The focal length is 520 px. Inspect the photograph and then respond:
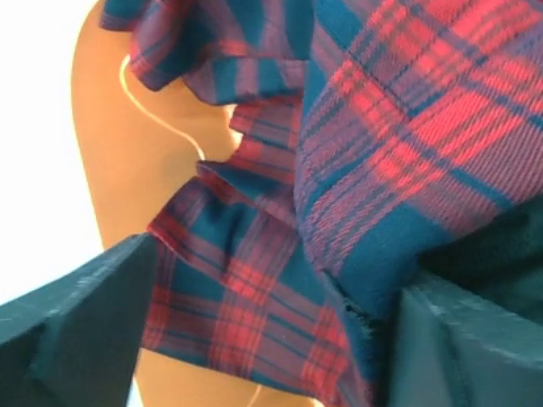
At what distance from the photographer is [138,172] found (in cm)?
40.1

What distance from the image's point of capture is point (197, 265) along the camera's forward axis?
388 mm

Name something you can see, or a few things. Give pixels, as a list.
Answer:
- plaid skirt (443, 37)

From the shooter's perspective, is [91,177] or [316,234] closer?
[316,234]

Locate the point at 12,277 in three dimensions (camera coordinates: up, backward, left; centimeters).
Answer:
(-5.3, -37.2, 18.7)

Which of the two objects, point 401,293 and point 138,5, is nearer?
point 401,293

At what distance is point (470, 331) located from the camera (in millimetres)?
77

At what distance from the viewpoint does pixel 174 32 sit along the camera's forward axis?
1.095ft

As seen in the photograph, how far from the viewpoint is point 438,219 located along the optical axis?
3.84 inches

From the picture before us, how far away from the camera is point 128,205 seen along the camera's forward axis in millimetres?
388

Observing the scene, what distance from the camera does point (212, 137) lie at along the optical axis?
449 mm

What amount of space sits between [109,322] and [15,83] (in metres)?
0.377

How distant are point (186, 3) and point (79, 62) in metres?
0.101

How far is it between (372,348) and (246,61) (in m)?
0.275

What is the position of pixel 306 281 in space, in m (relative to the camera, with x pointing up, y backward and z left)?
(-0.056, -0.372, -0.026)

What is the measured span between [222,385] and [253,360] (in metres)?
0.031

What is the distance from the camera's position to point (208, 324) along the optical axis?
40.1 cm

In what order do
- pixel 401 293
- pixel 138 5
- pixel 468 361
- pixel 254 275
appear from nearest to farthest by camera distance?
pixel 468 361, pixel 401 293, pixel 138 5, pixel 254 275
